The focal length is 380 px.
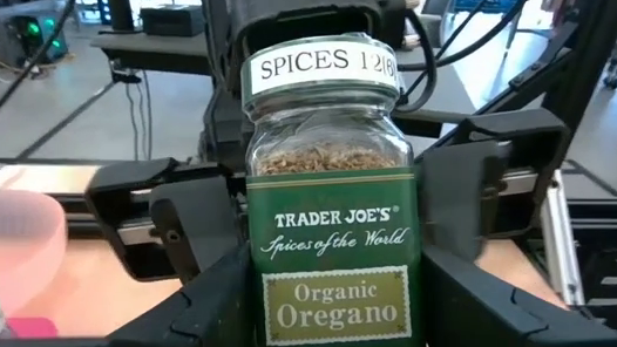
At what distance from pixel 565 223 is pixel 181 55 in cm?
69.0

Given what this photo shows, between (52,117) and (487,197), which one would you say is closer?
(487,197)

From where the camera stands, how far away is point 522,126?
0.145 metres

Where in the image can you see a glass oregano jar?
[333, 243]

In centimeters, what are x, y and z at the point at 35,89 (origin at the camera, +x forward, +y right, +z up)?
(323.5, -238.4, 73.4)

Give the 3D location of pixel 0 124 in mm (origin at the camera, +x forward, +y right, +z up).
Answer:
(2620, -2197, 349)

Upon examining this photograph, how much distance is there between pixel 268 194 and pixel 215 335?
33 millimetres

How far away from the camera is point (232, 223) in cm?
12.6

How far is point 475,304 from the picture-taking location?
71 millimetres

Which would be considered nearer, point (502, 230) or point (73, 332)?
point (502, 230)

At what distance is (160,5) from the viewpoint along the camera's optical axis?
772mm

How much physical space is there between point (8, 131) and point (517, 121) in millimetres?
3230

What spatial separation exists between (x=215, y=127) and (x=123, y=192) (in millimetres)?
259

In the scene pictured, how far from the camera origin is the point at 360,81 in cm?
8.7

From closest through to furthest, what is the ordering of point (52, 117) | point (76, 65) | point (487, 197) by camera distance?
point (487, 197) → point (52, 117) → point (76, 65)

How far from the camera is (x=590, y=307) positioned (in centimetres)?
55.7

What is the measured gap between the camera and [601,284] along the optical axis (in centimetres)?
53.6

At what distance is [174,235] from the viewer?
136mm
